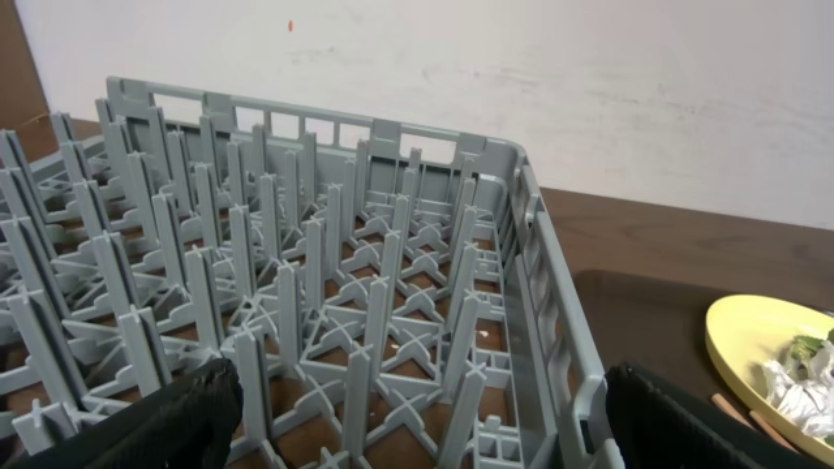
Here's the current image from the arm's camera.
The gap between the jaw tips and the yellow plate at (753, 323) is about 17.0 inches.
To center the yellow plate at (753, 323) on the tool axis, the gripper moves 12.2 inches to the right and 6.8 inches down.
